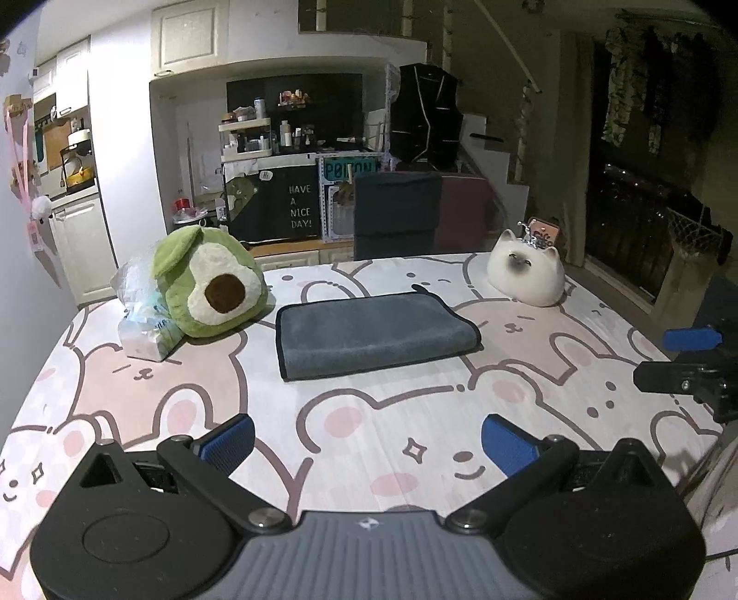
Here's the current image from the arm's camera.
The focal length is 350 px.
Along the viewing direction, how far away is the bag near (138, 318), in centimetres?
45.2cm
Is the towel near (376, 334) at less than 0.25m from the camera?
no
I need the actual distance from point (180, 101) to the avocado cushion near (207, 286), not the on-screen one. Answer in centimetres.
229.2cm
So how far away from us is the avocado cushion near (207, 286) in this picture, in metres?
0.505m
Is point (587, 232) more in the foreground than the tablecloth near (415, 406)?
no
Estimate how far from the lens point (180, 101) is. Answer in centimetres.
175.1cm
